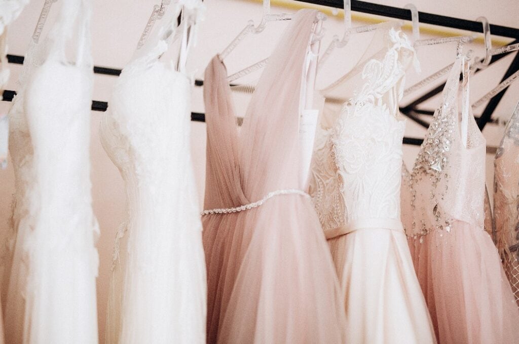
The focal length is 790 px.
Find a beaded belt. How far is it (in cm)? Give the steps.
Location: (257, 202)
Edge pixels: (200, 214), (306, 193)
Size in the image = √((306 - 200)² + (214 - 193)²) = 108 px
True size ≈ 22.9 cm
Distance from the camera = focal length × true size / size in the image = 790 × 22.9 / 108 = 167.5 cm
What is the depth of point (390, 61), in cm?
177.0
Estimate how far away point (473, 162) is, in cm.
179.1
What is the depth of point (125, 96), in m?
1.577
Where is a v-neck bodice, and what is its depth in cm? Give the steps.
Location: (258, 126)
Edge pixels: (225, 207), (300, 11)
Size in the image = √((300 - 225)² + (207 - 11)²) = 210 px
True size ≈ 46.1 cm
Distance from the camera = focal length × true size / size in the image = 790 × 46.1 / 210 = 173.4 cm
